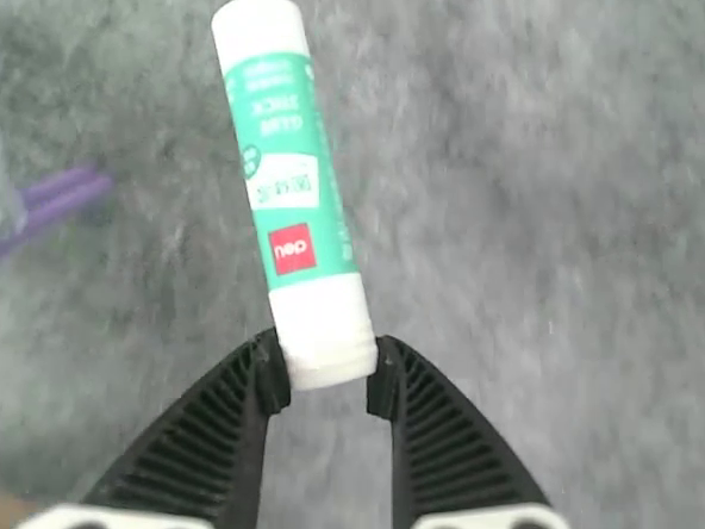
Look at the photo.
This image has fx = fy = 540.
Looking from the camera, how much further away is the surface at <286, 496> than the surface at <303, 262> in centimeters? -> about 11 centimeters
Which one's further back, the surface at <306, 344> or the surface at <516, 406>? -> the surface at <516, 406>
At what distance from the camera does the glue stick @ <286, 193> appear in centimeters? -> about 12 centimeters
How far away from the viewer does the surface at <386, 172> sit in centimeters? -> about 21 centimeters
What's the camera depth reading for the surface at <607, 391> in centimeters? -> about 22 centimeters
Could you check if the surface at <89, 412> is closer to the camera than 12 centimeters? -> no
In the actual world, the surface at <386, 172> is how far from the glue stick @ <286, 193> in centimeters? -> about 9 centimeters
